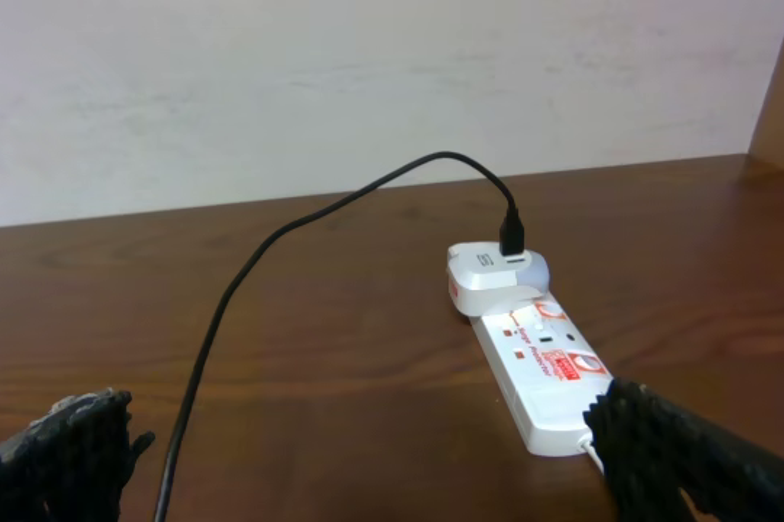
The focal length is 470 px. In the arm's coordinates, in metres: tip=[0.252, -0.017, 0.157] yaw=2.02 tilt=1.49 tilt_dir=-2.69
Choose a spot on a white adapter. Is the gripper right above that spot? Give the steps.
White adapter: pixel (494, 276)
Going straight down, the gripper lands: below the picture
Offset right in the picture ≈ 0.090 m
Offset up in the picture ≈ 0.220 m
Picture right, in the arm's axes = (cos(yaw), sin(yaw)) = (cos(2.02), sin(2.02)) = (-0.434, 0.901)
Picture up, in the arm's axes = (-sin(yaw), cos(yaw)) = (-0.901, -0.434)
Move = offset right × picture right + offset up × picture up = 0.090 × (-0.434, 0.901) + 0.220 × (-0.901, -0.434) = (-0.237, -0.014) m
Target = tip + move = (0.252, -0.017) + (-0.237, -0.014) = (0.015, -0.031) m
Length of the move = √((-0.237)² + (-0.014)²) = 0.237 m
Lined up (within 0.02 m)? 0.237 ≥ 0.02, so no
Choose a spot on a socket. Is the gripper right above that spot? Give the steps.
Socket: pixel (548, 364)
Going straight down, the gripper lands: below the picture
Offset right in the picture ≈ 0.110 m
Offset up in the picture ≈ 0.162 m
Picture right, in the arm's axes = (cos(yaw), sin(yaw)) = (cos(2.02), sin(2.02)) = (-0.434, 0.901)
Picture up, in the arm's axes = (-sin(yaw), cos(yaw)) = (-0.901, -0.434)
Move = offset right × picture right + offset up × picture up = 0.110 × (-0.434, 0.901) + 0.162 × (-0.901, -0.434) = (-0.194, 0.029) m
Target = tip + move = (0.252, -0.017) + (-0.194, 0.029) = (0.058, 0.012) m
Length of the move = √((-0.194)² + 0.029²) = 0.196 m
Lined up (within 0.02 m)? 0.196 ≥ 0.02, so no
